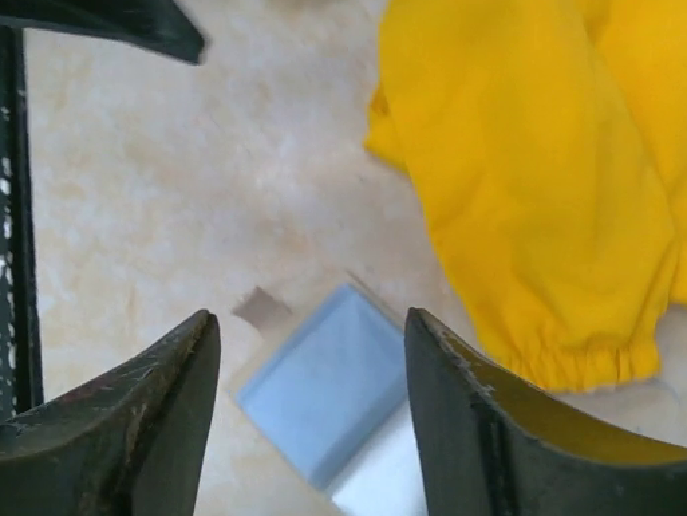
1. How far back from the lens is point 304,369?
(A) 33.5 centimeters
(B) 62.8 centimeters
A
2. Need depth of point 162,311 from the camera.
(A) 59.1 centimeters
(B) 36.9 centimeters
B
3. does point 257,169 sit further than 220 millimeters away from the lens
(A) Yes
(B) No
A
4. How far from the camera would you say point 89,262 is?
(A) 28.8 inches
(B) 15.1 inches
B
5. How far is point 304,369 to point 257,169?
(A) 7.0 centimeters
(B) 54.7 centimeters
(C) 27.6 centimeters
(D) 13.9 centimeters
D
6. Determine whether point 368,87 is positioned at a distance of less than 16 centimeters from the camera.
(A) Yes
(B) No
B
